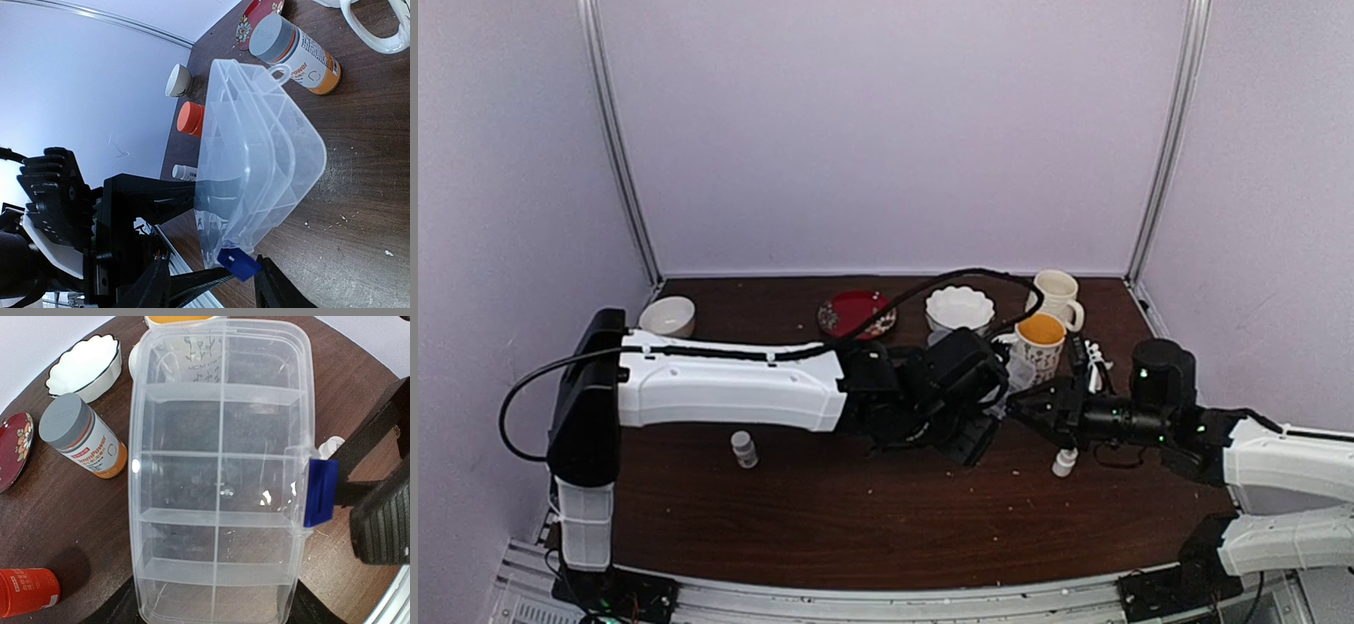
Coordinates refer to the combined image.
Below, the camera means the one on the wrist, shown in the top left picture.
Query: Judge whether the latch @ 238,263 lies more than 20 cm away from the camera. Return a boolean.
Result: false
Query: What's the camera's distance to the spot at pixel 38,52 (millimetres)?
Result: ~601 mm
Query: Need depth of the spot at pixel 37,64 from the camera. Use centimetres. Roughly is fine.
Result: ~60 cm
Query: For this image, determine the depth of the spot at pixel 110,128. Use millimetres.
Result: ~753 mm
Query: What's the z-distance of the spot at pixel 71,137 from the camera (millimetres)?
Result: ~687 mm
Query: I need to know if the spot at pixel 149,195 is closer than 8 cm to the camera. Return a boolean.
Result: false
